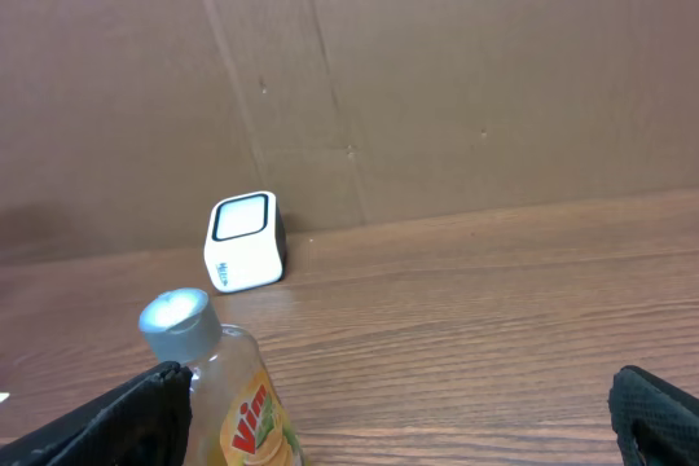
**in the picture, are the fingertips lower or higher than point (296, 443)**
Higher.

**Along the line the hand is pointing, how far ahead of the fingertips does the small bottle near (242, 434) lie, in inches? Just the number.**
3.0

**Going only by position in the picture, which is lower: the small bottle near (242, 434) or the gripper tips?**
The small bottle near (242, 434).

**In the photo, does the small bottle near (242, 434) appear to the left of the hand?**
Yes.

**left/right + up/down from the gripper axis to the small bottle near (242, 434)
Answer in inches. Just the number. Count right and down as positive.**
[-3.4, 4.3]

